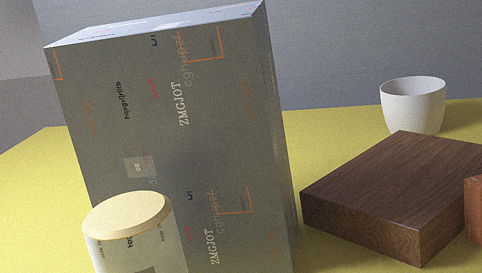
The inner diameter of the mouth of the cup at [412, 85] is 3.3 inches.
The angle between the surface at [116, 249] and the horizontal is 90 deg.
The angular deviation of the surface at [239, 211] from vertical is 0 deg.
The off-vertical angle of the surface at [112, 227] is 90 deg.
